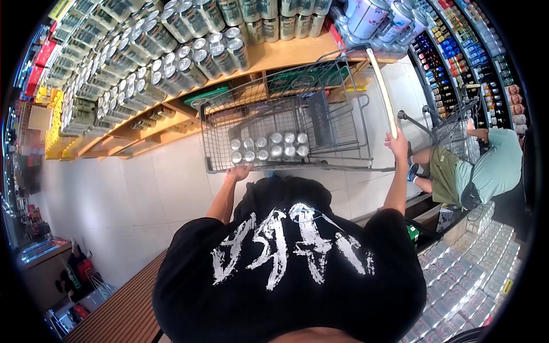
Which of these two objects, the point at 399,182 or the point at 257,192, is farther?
the point at 257,192

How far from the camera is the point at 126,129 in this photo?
0.864 m

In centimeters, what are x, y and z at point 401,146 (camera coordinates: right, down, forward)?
(42.6, -7.7, 44.3)

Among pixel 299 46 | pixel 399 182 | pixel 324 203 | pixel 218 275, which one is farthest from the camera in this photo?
pixel 299 46

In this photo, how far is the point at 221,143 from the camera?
982 mm

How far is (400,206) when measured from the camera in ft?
1.265

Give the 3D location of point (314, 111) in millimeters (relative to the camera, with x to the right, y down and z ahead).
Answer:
(226, -291, 821)

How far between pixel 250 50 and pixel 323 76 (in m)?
0.352

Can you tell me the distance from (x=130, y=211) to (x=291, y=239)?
1984 mm

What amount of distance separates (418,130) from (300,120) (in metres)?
1.275

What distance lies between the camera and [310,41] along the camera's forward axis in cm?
62.4

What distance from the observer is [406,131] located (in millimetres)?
1239

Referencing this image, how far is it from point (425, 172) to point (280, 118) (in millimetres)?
1654

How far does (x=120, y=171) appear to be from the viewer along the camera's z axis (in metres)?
1.382

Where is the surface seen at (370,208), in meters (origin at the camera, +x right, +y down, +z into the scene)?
(0.934, 0.347, 1.395)

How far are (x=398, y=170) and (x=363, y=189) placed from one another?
41.70 inches

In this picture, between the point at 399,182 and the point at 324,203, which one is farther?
the point at 324,203

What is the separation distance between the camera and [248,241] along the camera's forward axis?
32.5 centimetres

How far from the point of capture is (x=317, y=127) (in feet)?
2.728

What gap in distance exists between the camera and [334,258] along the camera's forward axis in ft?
0.819

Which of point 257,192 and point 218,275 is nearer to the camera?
point 218,275

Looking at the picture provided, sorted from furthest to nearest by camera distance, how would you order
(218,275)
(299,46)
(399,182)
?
(299,46) > (399,182) > (218,275)

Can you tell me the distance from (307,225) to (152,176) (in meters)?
1.569
